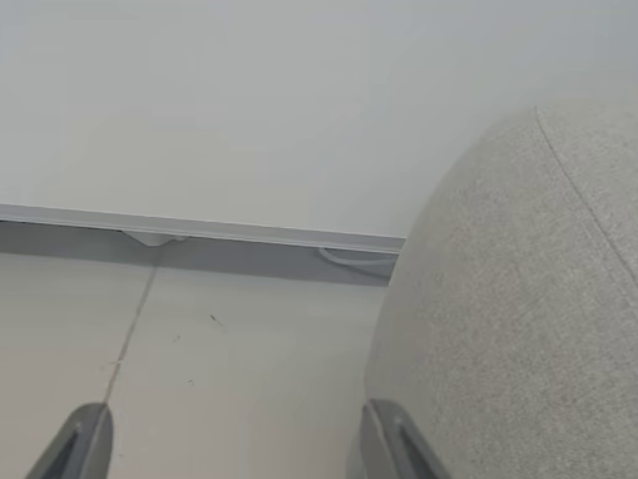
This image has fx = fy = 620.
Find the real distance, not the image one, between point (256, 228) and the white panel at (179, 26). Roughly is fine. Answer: 22 centimetres
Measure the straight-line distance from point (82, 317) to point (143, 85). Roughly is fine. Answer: 26 centimetres
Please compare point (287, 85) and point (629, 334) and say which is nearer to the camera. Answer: point (629, 334)
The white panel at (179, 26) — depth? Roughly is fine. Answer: 60 centimetres
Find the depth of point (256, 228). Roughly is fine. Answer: 72 centimetres
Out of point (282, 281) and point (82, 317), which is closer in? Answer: point (82, 317)
